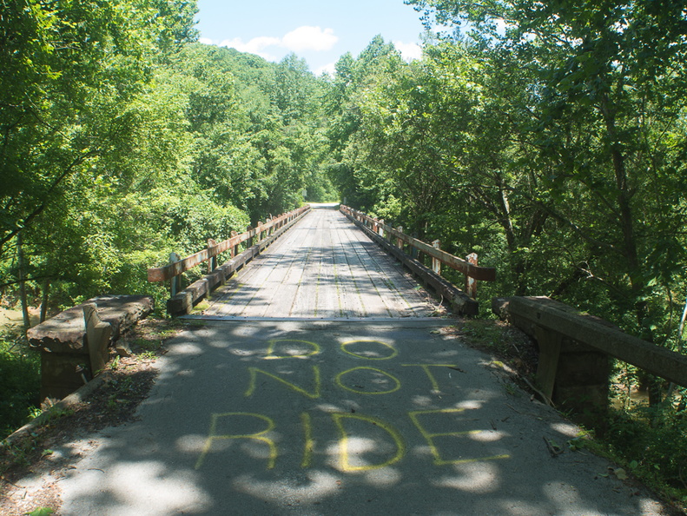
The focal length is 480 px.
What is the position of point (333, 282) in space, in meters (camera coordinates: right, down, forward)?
(-0.20, 0.52, 10.05)

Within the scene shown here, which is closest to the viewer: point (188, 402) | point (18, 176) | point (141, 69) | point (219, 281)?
point (188, 402)

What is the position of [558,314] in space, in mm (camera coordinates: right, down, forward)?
(1961, 510, 4375)

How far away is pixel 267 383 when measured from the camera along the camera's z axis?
15.1 ft

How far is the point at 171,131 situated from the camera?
1784cm

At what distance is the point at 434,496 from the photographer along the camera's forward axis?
291 cm

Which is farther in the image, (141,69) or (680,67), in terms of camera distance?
(141,69)

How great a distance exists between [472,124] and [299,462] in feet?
30.9

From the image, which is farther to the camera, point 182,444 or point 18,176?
point 18,176

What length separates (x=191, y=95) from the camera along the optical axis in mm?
29688

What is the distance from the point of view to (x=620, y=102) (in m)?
6.89

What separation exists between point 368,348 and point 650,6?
15.4 feet

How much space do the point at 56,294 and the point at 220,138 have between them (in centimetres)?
1535

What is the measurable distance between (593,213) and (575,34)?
3.49 m

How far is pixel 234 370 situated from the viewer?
4.93 m

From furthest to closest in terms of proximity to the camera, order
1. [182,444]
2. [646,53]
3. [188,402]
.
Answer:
[646,53], [188,402], [182,444]

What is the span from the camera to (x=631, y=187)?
28.0 ft

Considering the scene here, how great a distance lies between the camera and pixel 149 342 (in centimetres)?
552

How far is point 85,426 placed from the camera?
147 inches

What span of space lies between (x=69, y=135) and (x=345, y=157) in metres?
24.9

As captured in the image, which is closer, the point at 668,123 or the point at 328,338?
the point at 328,338

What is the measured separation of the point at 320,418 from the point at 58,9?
10.3m

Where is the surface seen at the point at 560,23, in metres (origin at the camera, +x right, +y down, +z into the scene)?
(3.59, -3.89, 7.95)
